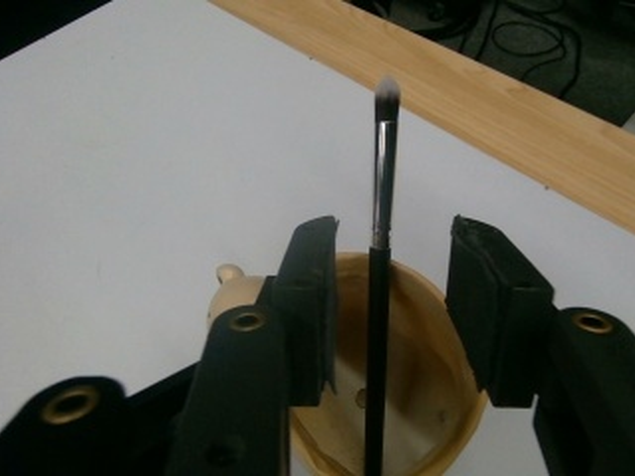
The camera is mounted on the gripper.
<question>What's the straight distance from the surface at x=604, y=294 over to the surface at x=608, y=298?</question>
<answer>My estimate is 0.3 centimetres.</answer>
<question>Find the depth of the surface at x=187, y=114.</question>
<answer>That's 31.8 centimetres.</answer>
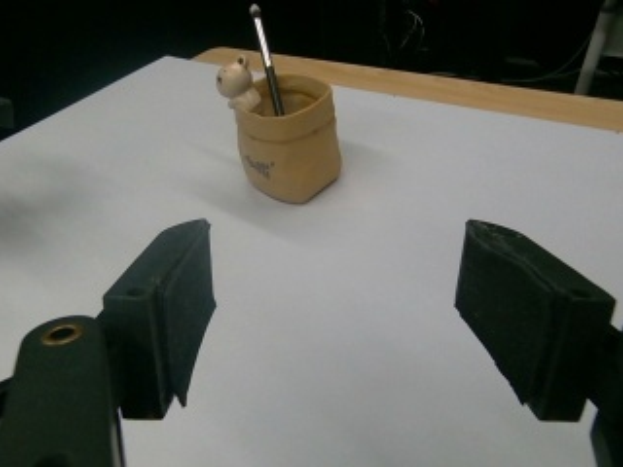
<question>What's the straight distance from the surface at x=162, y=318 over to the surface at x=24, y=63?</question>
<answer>My estimate is 82.9 centimetres.</answer>
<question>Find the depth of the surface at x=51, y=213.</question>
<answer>That's 37.9 centimetres.</answer>
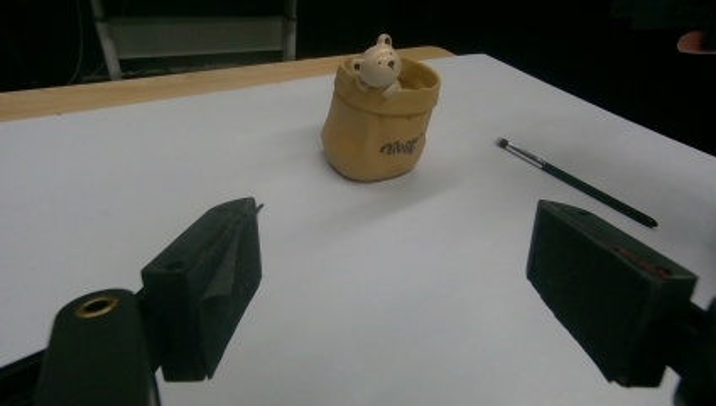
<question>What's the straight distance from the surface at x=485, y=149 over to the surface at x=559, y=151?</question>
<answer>My estimate is 9.0 centimetres.</answer>
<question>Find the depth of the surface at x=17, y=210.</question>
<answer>That's 21.7 centimetres.</answer>
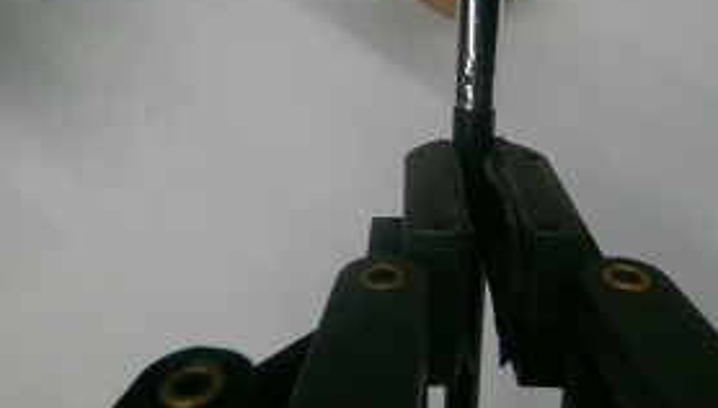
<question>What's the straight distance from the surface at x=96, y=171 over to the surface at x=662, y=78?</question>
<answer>My estimate is 25.0 centimetres.</answer>
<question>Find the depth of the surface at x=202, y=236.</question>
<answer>That's 24.4 centimetres.</answer>
